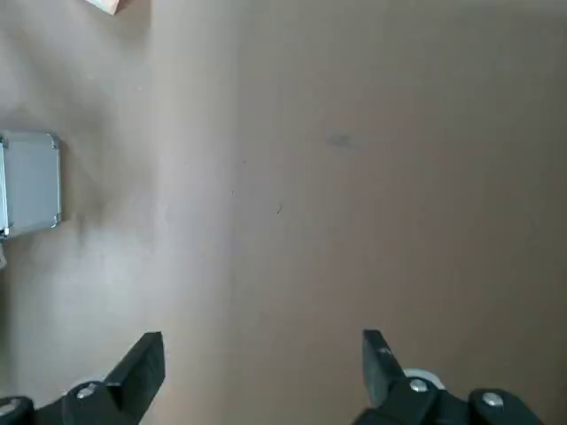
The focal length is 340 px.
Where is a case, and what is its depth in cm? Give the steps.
Pixel: (30, 173)
Opposite edges: (30, 133), (30, 231)
Apparent size = 231 - 133 = 98 px
Actual size ~ 15.4 cm
Distance = focal length * actual size / apparent size = 340 * 15.4 / 98 = 53.4 cm
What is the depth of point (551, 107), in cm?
52.8
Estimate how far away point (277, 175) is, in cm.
57.5
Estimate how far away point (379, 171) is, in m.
0.562
